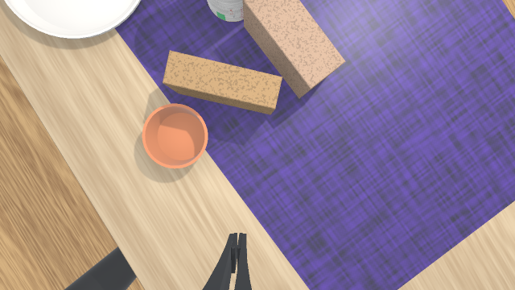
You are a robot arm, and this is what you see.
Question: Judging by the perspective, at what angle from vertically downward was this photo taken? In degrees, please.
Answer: 2 degrees

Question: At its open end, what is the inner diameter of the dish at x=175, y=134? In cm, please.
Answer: 7 cm

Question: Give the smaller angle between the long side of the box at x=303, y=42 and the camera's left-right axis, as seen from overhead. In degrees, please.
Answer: 52 degrees

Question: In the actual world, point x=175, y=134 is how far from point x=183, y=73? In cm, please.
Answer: 9 cm

